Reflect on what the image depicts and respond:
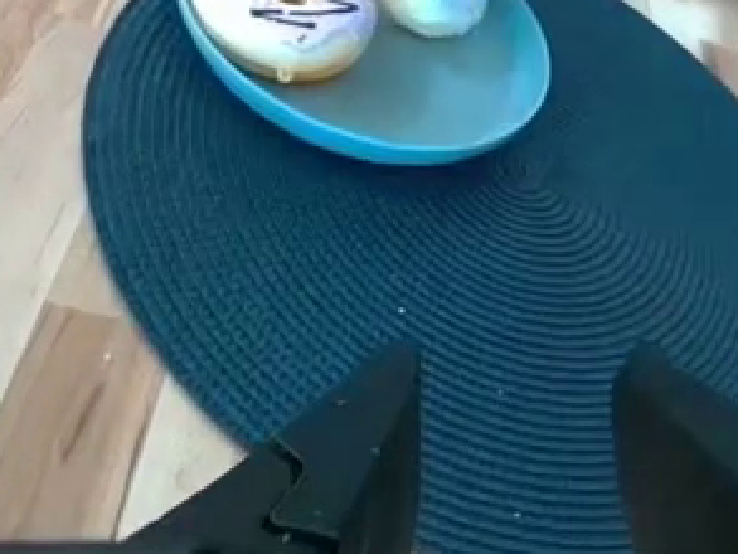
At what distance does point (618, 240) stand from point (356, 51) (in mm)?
152

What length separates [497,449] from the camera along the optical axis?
0.994 feet

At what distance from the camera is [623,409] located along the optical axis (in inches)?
3.87

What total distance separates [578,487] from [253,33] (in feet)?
0.745

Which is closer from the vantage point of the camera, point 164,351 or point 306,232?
point 164,351

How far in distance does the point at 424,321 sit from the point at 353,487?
260 millimetres

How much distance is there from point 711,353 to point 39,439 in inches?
10.82

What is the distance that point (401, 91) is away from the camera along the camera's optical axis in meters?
0.394

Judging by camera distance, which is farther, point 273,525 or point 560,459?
point 560,459

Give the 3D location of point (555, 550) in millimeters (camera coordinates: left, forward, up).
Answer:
(-66, 286, -97)

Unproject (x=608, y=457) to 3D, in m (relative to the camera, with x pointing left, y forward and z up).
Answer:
(-0.094, 0.315, -0.071)

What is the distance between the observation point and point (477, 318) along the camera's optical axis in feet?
1.096

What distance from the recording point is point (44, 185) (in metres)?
0.315

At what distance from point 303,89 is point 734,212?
0.780 feet

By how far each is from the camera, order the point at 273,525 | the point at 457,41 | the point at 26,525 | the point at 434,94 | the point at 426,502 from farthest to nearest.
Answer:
the point at 457,41
the point at 434,94
the point at 426,502
the point at 26,525
the point at 273,525

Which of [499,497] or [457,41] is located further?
[457,41]

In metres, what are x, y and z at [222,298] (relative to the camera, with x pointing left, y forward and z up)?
(0.052, 0.307, -0.008)

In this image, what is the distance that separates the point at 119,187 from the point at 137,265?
3.6 centimetres

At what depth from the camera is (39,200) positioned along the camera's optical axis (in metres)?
0.310

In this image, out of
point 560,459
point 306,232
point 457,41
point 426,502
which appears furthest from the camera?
point 457,41

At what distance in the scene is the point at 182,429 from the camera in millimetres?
277

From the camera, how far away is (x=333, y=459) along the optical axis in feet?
0.237

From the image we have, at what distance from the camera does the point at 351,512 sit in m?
0.063
